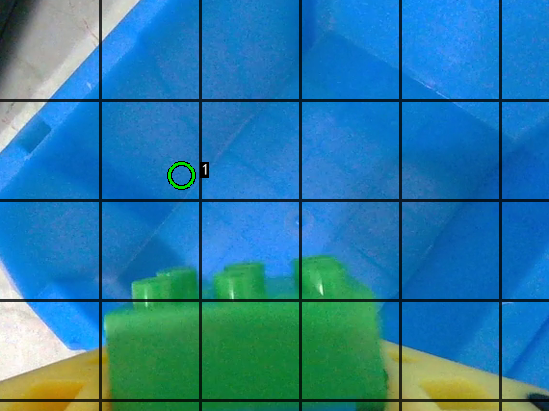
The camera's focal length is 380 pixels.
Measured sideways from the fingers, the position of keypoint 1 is thirty-seven millimetres left.
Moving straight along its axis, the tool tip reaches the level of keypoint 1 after one hundred twenty-nine millimetres.
